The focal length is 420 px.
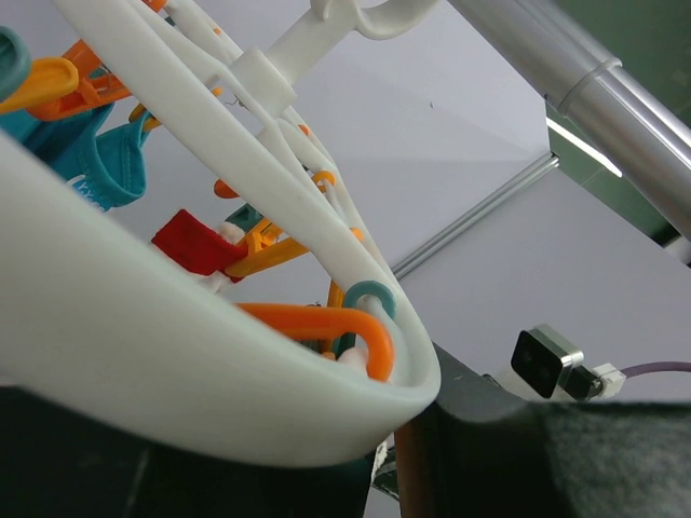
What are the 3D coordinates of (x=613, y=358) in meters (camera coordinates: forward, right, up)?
(0.789, 0.497, -0.187)

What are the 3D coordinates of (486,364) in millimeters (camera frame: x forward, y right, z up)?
(903, 291, -224)

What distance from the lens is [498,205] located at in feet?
3.459

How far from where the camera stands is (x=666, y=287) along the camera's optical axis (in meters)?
0.804

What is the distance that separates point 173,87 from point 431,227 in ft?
3.248

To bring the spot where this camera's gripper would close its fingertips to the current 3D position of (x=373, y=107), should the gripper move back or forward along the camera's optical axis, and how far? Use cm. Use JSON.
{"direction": "forward", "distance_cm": 58.4}

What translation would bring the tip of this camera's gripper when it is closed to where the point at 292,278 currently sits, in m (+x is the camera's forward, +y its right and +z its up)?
(0.833, -0.138, -0.026)

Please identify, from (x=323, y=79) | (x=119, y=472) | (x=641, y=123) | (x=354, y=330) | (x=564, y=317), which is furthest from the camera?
(x=564, y=317)

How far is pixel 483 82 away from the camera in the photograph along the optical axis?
31.44 inches

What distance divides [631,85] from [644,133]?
0.015 metres

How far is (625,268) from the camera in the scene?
855mm

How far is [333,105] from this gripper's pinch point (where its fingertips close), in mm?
612

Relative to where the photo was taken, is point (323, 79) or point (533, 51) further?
point (323, 79)

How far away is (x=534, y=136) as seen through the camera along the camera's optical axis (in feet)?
3.212

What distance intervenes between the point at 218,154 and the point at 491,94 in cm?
85.5

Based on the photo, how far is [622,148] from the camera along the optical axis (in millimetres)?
118

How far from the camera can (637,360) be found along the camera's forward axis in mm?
771

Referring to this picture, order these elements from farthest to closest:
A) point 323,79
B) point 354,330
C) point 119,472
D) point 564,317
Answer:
point 564,317 > point 323,79 > point 354,330 > point 119,472

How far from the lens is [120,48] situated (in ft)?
0.269

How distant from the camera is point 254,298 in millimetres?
968

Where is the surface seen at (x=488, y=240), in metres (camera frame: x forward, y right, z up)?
(1.028, 0.336, 0.048)

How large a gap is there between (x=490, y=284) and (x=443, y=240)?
0.164 meters

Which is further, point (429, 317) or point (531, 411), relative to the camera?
point (429, 317)

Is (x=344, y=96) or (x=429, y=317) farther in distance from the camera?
(x=429, y=317)

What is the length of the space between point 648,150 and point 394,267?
979 millimetres

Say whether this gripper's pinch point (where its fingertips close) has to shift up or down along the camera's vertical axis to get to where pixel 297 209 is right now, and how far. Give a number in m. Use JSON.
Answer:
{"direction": "up", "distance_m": 0.031}

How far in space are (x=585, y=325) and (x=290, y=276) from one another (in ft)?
2.070
